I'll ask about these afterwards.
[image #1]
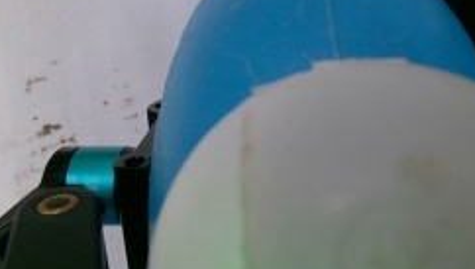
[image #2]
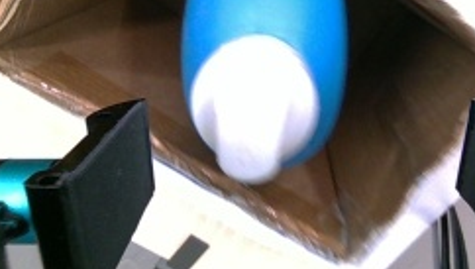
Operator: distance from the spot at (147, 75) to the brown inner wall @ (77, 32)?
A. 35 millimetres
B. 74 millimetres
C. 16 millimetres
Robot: A.
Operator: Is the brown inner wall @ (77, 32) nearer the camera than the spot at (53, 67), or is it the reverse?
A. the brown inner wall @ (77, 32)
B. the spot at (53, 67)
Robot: B.
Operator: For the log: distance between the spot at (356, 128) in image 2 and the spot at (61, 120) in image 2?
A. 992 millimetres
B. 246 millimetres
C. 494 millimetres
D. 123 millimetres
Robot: B.
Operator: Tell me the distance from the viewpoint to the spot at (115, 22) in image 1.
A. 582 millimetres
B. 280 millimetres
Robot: B.
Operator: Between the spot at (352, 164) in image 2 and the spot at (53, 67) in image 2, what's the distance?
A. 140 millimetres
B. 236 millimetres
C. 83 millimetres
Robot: A.
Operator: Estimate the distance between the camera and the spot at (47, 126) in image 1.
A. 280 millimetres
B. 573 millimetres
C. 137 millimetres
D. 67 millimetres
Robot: A.
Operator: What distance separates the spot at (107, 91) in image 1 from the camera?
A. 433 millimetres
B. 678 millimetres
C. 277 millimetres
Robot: C.
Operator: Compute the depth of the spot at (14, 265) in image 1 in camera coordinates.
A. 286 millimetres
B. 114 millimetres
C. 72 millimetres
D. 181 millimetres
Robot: C.
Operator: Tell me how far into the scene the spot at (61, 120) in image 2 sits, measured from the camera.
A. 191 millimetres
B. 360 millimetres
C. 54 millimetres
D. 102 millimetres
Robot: B.
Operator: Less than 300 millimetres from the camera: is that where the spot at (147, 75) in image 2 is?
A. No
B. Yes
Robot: B.
